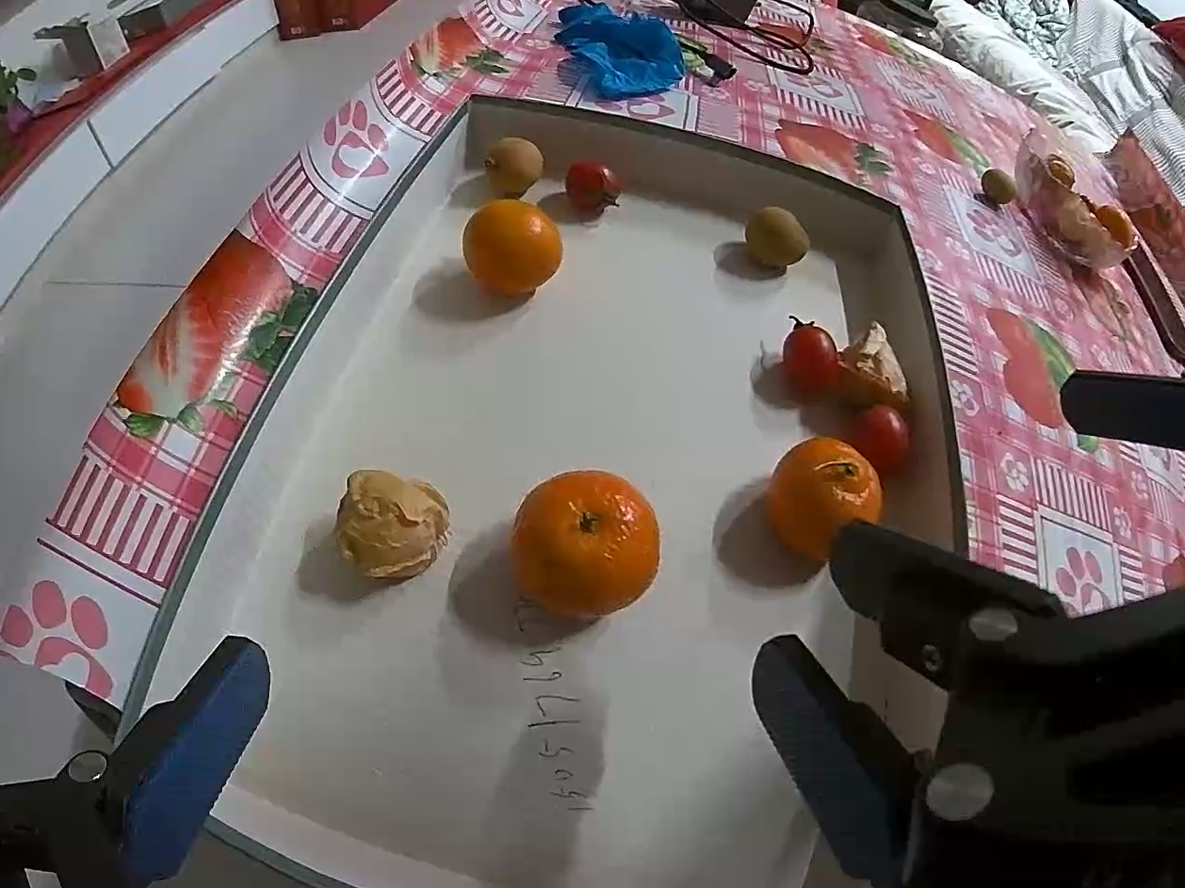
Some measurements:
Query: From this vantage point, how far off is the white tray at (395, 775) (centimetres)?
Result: Roughly 13.7 centimetres.
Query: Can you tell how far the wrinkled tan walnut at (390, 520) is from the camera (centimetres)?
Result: Maybe 14.2 centimetres.
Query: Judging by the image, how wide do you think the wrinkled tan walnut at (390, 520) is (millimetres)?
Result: Around 30 millimetres, I'd say.
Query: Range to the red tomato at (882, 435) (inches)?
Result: Roughly 6.3 inches.
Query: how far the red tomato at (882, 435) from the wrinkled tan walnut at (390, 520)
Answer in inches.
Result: About 6.1 inches.
